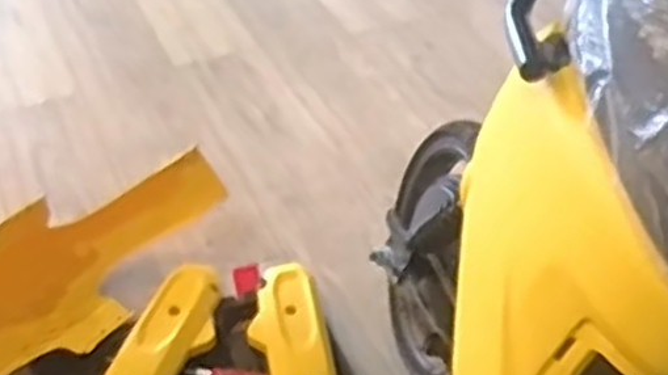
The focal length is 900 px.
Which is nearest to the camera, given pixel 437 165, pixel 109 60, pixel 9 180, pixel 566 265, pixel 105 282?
pixel 566 265

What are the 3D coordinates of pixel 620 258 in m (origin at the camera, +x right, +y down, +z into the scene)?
(0.219, 0.055, 0.682)

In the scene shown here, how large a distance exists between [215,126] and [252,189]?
18.1 centimetres

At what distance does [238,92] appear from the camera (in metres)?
1.731

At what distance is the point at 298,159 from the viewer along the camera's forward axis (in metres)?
1.614

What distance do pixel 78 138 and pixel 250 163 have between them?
13.50 inches

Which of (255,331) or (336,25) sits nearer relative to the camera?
(255,331)

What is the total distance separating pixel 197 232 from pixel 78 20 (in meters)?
0.651

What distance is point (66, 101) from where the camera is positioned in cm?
173.5

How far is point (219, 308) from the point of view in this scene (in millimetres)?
1322

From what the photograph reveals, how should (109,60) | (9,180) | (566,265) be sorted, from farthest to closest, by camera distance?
(109,60)
(9,180)
(566,265)

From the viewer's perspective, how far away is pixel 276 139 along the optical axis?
1644 mm

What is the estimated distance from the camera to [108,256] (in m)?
1.403

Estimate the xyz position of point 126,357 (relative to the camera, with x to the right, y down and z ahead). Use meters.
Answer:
(-0.280, 0.230, 1.234)

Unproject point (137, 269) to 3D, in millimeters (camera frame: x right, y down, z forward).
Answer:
(-315, 132, 1464)

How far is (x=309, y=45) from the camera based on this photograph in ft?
6.331

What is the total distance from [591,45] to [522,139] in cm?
14.2

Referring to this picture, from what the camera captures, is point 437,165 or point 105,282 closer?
point 437,165

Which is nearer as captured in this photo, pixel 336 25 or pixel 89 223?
pixel 89 223

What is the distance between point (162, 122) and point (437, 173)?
2.106ft

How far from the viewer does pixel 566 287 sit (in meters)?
0.721

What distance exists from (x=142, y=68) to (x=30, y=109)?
0.221 meters

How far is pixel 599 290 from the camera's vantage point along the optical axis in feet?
2.273
